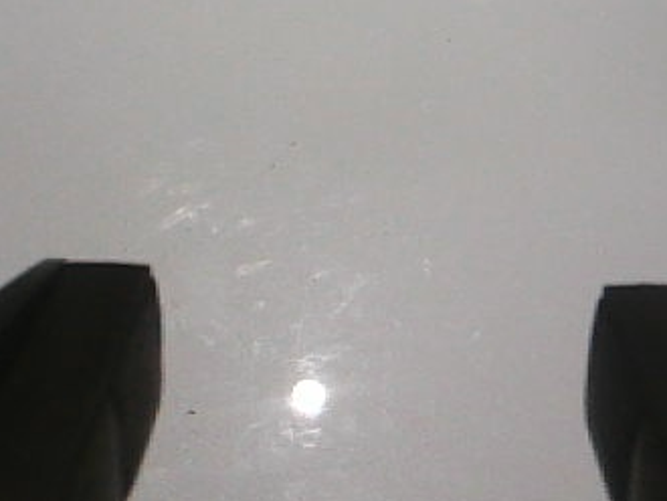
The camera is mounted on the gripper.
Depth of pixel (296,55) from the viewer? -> Maybe 55 cm.
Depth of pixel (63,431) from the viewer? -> Maybe 9 cm.
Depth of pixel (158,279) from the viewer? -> Maybe 46 cm.
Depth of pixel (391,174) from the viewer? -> Maybe 49 cm.
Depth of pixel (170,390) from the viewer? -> Maybe 42 cm.
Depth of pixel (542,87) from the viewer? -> Maybe 52 cm.
